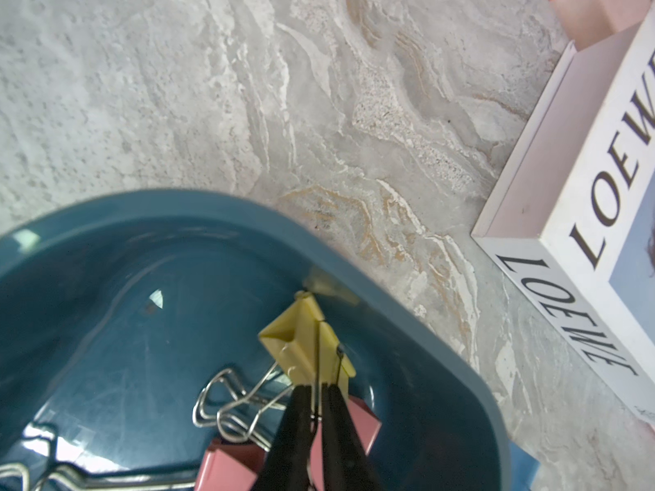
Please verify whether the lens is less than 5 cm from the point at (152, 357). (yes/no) No.
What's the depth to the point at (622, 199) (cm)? 17.3 cm.
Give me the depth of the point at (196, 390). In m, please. 0.116 m.
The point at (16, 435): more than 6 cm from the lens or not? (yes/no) Yes.
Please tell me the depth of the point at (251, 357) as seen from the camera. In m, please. 0.124 m.
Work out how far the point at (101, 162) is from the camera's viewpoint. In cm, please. 10.4 cm.
